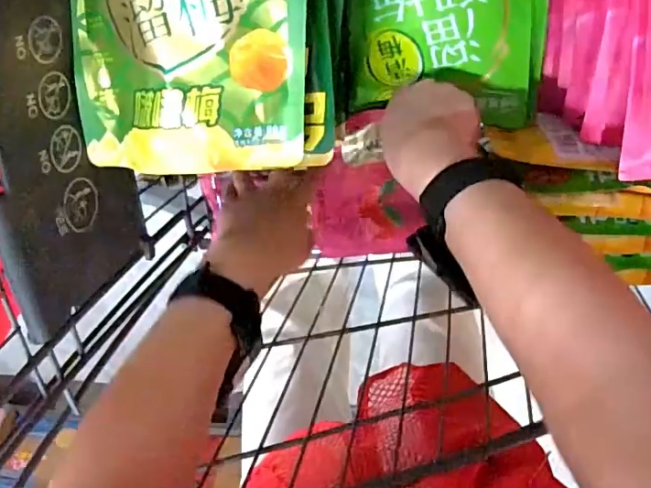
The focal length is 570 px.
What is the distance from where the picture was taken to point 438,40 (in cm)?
45.7

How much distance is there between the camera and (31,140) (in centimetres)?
33.0

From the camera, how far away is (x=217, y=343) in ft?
1.099

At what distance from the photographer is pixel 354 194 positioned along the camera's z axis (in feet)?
1.768

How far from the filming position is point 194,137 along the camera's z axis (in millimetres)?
348

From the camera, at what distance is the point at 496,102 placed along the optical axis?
47.7 centimetres

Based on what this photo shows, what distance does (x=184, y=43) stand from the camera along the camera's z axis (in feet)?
1.075

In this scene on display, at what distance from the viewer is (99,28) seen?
34.8 cm
